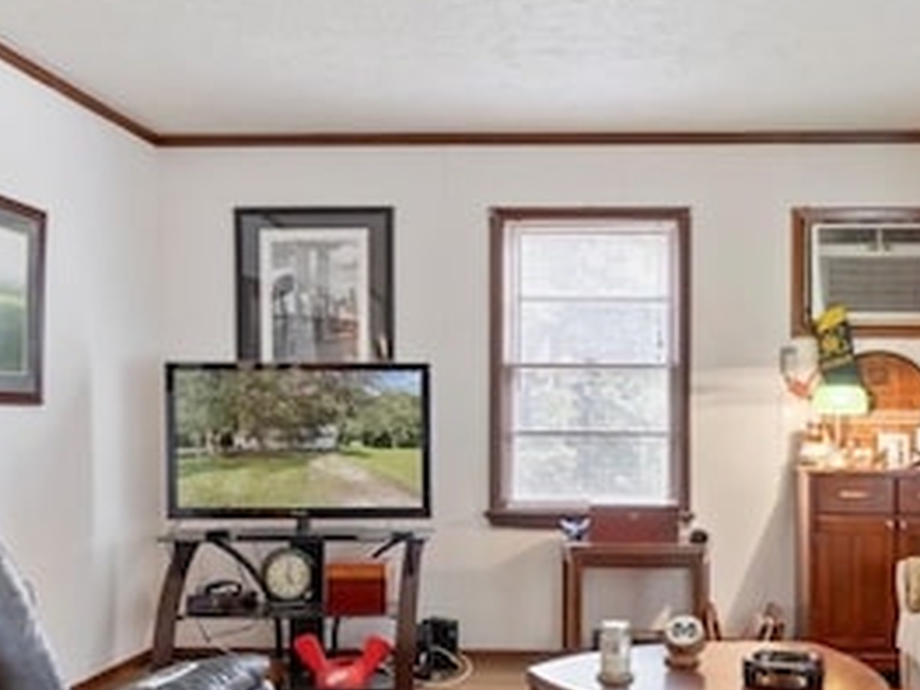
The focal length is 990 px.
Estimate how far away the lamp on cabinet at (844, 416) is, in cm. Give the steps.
Opposite edges: (841, 380), (841, 467)
Real size ≈ 39.1 cm
Size in the image = 467 − 380 = 87 px
Depth = focal length × real size ÷ size in the image = 990 × 39.1 ÷ 87 = 444.9 cm
